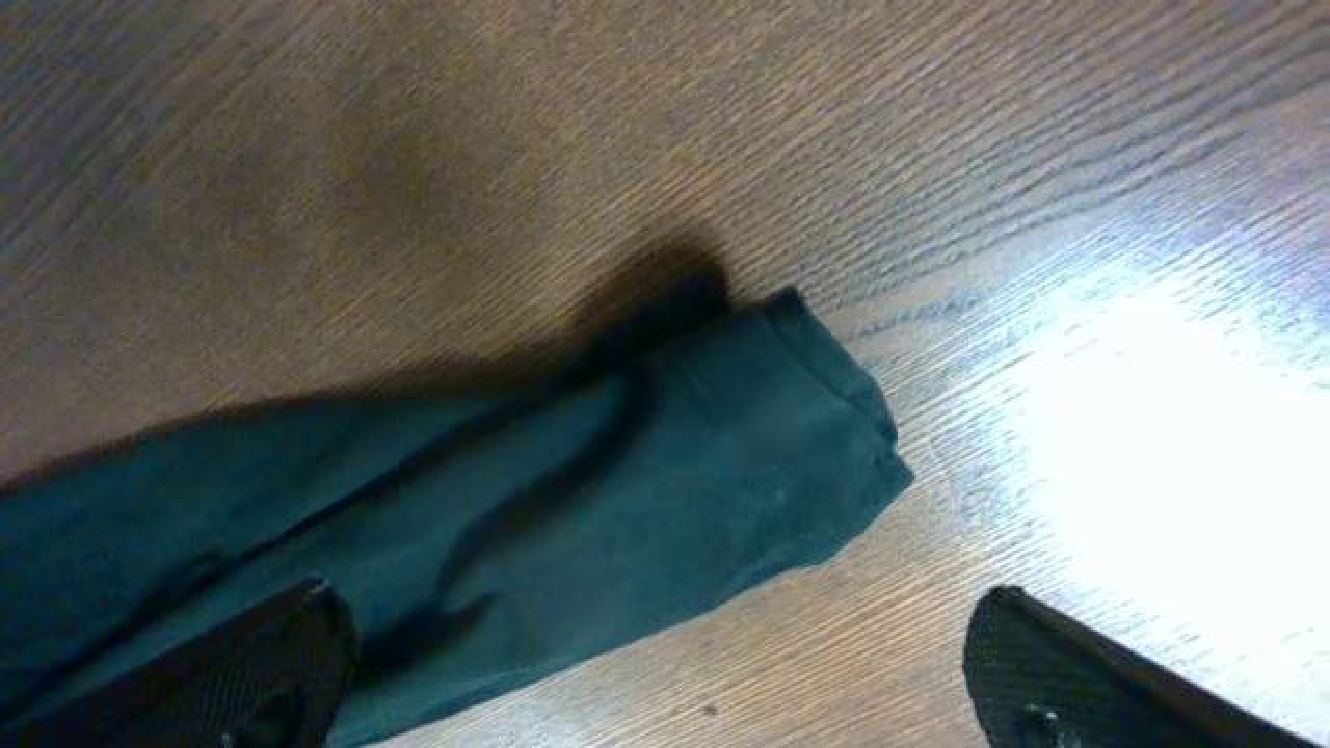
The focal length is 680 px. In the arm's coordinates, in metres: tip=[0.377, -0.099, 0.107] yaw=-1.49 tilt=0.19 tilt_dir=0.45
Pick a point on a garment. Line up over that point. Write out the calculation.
Garment: at (528, 526)
Going straight down, the gripper lands at: (686, 399)
Error right in the image ≈ -0.051 m
Error up in the image ≈ -0.045 m
Image right, in the arm's axes = (cos(yaw), sin(yaw)) = (cos(-1.49), sin(-1.49)) = (0.081, -0.997)
Image up, in the arm's axes = (-sin(yaw), cos(yaw)) = (0.997, 0.081)
Move = error right × image right + error up × image up = -0.051 × (0.081, -0.997) + (-0.045) × (0.997, 0.081) = (-0.049, 0.047) m
Goal = tip + move = (0.377, -0.099) + (-0.049, 0.047) = (0.328, -0.052) m
Length of the move = √((-0.049)² + 0.047²) = 0.068 m
Lined up before the move (within 0.02 m)? 0.068 ≥ 0.02, so no
